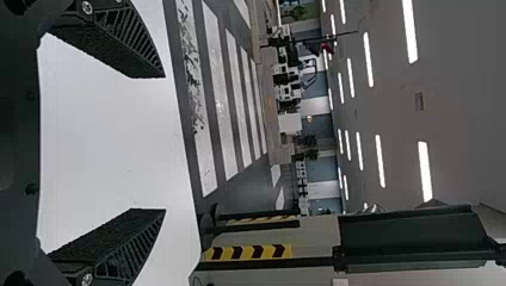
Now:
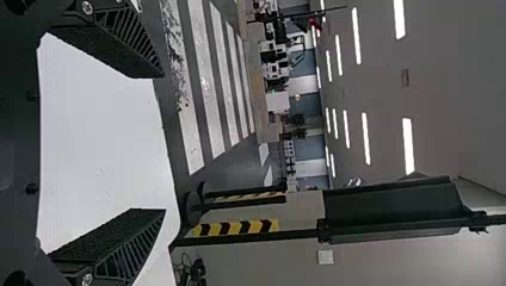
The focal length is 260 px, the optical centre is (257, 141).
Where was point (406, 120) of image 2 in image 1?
[421, 144]
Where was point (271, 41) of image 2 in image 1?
[283, 64]
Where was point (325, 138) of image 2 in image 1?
[337, 160]
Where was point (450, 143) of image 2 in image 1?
[469, 168]
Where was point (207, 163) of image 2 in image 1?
[220, 185]
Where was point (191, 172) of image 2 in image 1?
[205, 193]
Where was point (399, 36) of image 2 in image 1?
[411, 60]
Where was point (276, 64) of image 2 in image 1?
[288, 87]
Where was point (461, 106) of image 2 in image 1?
[479, 131]
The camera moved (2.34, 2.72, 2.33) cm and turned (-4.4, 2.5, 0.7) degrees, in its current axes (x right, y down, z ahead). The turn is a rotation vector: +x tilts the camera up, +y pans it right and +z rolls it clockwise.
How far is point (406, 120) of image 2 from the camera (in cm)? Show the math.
Same point in image 1: (421, 144)
Lens distortion: small
With the camera's turn undone = (421, 144) rotated by (4.4, -2.5, -0.7) degrees = (406, 122)
Disparity in y = 122 − 120 = 2 px, too small to triangulate
Estimated depth ≈ 384.3 cm
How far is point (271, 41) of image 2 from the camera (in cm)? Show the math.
Same point in image 1: (283, 64)
Lens distortion: small
With the camera's turn undone = (283, 64) rotated by (4.4, -2.5, -0.7) degrees = (271, 42)
Disparity in y = 42 − 41 = 1 px, too small to triangulate
Estimated depth ≈ 886.2 cm
